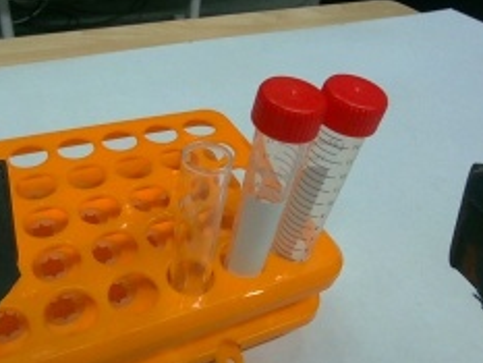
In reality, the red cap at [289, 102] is 20 millimetres wide.
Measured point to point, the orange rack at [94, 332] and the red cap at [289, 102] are 97 millimetres apart.
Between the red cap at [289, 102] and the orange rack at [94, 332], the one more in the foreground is the red cap.
